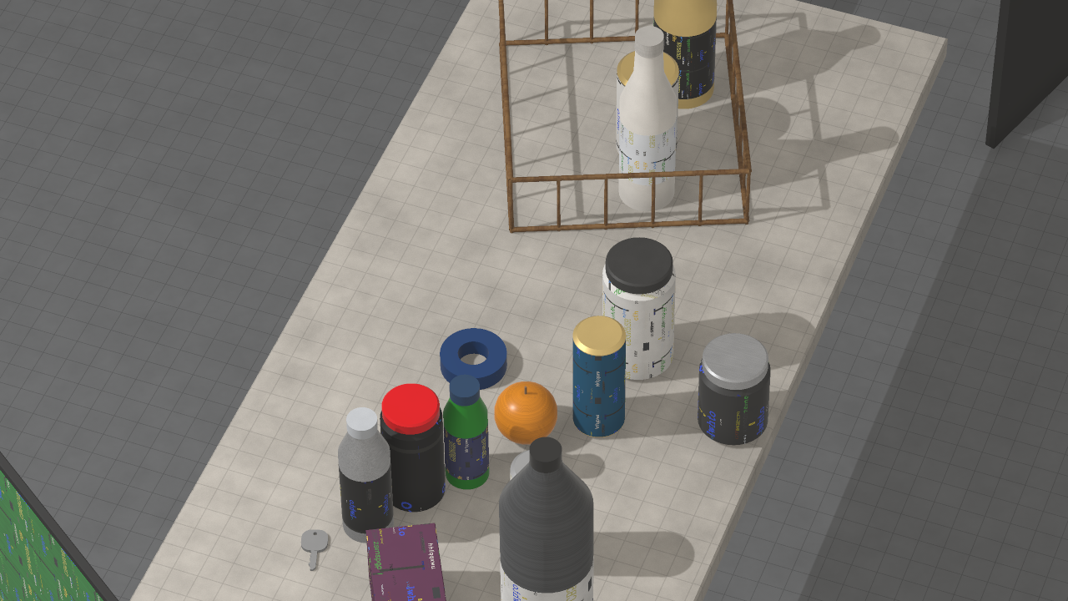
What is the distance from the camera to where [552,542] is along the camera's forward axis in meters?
3.689

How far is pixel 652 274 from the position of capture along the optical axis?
4025 millimetres

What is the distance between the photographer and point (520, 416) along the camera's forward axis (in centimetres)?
402.6

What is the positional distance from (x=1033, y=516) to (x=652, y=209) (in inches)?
38.04

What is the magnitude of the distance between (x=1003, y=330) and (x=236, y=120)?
108.8 cm

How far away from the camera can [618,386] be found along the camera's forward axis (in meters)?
4.023

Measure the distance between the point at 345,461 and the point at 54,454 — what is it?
1.244 m

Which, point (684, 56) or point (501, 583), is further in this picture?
point (684, 56)

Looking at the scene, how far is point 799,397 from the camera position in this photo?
201.84 inches

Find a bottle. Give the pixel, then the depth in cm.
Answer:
(647, 125), 418.9 cm

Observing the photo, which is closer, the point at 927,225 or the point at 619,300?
the point at 619,300

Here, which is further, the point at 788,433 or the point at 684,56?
the point at 788,433

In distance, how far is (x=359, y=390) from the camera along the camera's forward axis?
4119 mm

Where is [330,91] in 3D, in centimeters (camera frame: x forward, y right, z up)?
(550.7, -27.9, 28.7)

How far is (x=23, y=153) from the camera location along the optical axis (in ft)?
17.822

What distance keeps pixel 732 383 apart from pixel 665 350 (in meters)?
0.130

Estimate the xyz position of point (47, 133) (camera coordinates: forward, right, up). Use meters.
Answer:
(5.457, -0.663, 0.228)

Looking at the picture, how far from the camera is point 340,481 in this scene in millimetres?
3942
